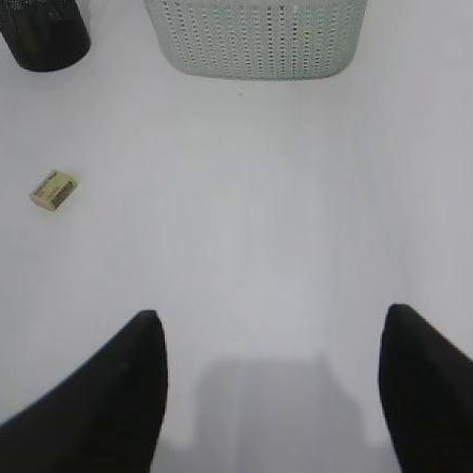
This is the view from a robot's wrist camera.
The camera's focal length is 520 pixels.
which way in the cam pic up or down so the jaws face the sage-green basket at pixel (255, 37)
A: down
B: up

B: up

In which lateral direction, left or right, does the sage-green basket sit relative to the gripper?
A: right
B: left

B: left

Still short of the sage-green basket after the jaws advance 30in straight ahead?
A: Yes
B: No

B: No

